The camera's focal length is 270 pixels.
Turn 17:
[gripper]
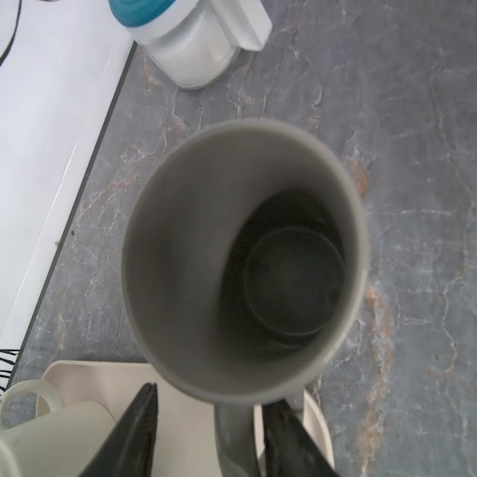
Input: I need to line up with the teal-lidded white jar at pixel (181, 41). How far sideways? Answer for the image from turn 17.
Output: left 1.8 cm
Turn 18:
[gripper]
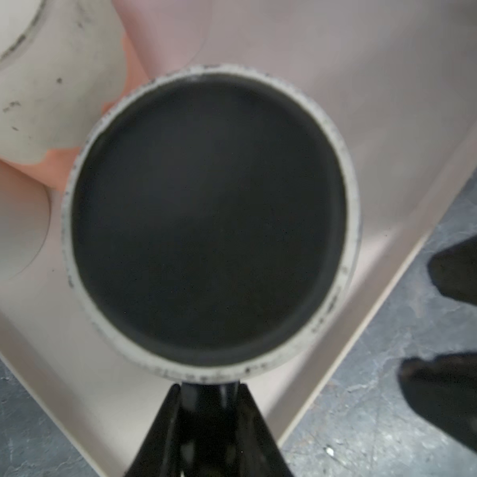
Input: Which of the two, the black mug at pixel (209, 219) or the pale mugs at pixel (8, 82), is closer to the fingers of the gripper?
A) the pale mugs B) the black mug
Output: B
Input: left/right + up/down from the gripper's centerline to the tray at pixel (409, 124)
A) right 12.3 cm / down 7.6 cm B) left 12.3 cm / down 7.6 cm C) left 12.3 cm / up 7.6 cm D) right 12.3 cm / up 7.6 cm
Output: D
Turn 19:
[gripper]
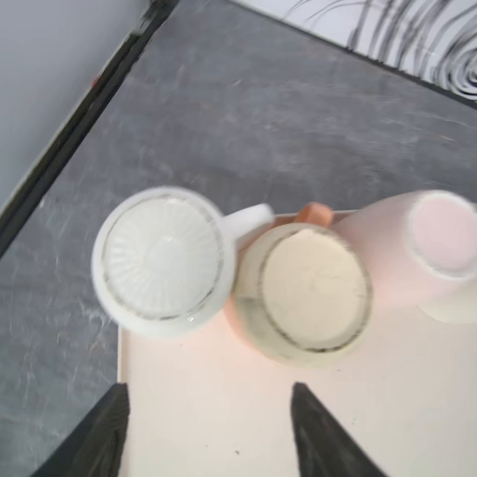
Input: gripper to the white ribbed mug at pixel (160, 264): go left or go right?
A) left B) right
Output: A
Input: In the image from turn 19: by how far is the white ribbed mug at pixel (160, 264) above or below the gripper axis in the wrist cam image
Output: up 0.2 cm
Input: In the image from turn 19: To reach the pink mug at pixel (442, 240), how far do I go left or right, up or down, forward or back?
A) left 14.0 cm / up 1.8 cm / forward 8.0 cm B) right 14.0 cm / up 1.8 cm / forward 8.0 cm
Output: B
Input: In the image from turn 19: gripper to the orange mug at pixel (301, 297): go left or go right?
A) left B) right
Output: B
